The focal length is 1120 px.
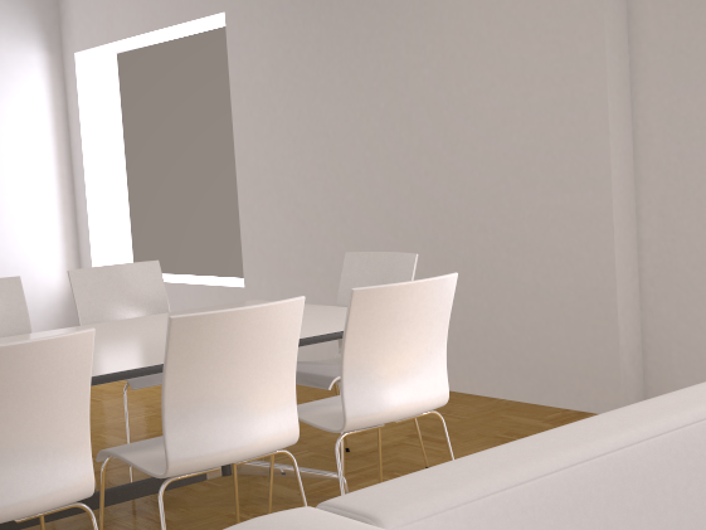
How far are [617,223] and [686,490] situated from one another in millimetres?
3755

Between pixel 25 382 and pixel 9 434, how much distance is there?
0.48 feet

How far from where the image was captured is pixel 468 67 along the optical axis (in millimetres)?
6050

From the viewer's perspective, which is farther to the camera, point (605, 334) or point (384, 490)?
point (605, 334)

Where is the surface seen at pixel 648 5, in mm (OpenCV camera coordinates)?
(1420, -1245, 5353)

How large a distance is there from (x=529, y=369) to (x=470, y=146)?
1.25 meters

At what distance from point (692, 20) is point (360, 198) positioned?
2381 millimetres

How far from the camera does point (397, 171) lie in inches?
259

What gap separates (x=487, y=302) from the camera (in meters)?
6.12

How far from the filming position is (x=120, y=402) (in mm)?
6720

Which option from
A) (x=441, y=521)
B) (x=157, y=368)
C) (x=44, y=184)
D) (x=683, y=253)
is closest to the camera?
(x=441, y=521)

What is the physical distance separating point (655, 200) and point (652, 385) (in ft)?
3.03

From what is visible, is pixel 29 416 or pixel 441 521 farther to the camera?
pixel 29 416

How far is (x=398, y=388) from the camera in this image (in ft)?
12.2

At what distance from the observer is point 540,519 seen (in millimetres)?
1588

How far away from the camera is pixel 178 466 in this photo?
10.5ft

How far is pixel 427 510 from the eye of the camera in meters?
1.48

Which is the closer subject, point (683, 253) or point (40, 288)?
point (683, 253)

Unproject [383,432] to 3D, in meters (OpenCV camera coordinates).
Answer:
(0.15, 0.83, 5.52)

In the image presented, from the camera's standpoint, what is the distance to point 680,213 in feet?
17.5

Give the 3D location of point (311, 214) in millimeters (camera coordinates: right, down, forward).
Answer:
(-269, -327, 7246)

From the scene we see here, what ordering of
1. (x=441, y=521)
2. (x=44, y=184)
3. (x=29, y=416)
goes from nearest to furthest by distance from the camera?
(x=441, y=521) < (x=29, y=416) < (x=44, y=184)

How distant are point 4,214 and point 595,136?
573cm
